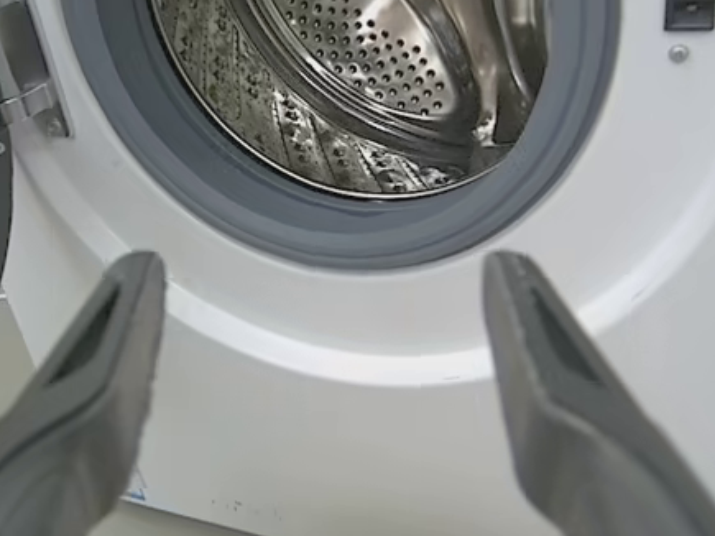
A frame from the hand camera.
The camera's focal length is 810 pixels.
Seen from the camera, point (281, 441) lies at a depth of 63.9 cm.
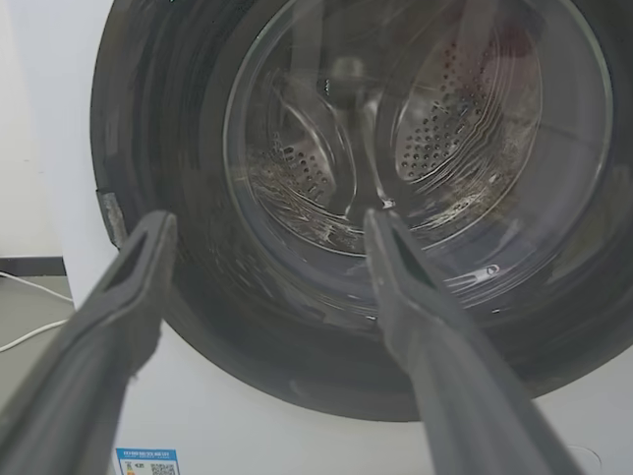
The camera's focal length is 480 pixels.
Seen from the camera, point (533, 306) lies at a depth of 43.1 cm.
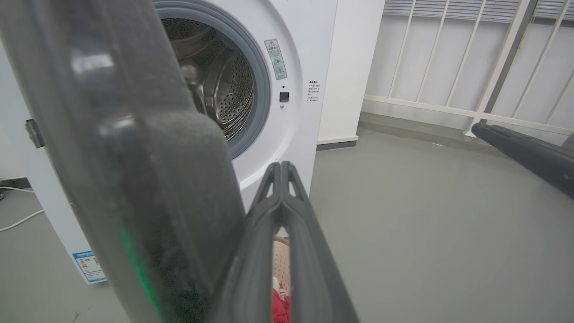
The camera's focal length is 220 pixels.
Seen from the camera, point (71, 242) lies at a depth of 47.0 cm.
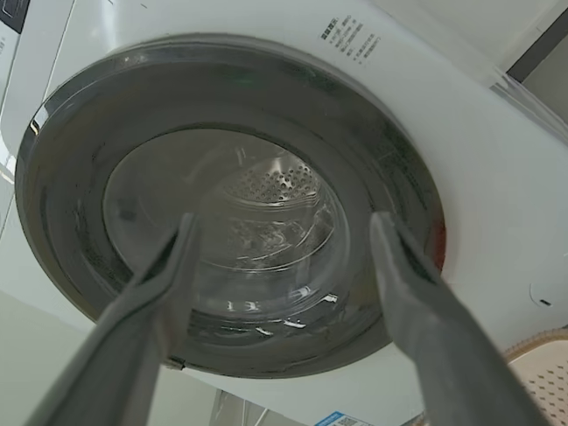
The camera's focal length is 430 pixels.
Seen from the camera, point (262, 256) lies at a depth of 62.9 cm.
